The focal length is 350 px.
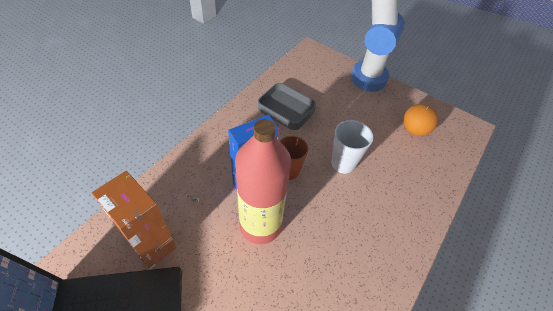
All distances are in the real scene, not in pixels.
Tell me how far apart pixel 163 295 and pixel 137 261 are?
0.303ft

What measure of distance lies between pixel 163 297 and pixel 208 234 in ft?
0.47

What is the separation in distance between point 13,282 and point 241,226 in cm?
36.9

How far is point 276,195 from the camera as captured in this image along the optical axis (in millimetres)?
562

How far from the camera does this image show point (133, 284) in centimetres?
63.5

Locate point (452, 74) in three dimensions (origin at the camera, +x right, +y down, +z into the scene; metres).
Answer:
(1.166, -0.535, 2.310)

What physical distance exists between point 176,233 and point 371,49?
0.66m

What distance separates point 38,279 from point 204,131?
45.4 centimetres

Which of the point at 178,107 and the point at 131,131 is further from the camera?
the point at 178,107

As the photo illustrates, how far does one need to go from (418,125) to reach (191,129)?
52.40 inches

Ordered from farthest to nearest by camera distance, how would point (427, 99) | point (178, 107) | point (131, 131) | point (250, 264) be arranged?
point (178, 107) → point (131, 131) → point (427, 99) → point (250, 264)

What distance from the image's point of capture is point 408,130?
886mm

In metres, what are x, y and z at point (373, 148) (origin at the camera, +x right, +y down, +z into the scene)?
(0.243, -0.018, 0.873)

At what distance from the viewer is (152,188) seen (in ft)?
2.53

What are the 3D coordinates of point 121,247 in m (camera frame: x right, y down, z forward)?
(-0.306, 0.182, 0.687)

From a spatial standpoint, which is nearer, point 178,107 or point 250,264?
point 250,264

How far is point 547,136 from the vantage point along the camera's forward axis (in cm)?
202.6

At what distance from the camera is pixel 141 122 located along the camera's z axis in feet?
6.29

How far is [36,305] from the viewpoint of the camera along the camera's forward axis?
56.2 centimetres

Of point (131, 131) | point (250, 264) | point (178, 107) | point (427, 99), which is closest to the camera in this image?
point (250, 264)

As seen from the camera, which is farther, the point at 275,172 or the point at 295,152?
the point at 295,152

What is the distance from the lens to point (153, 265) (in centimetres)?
66.6

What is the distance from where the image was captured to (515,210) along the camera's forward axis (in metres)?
1.71
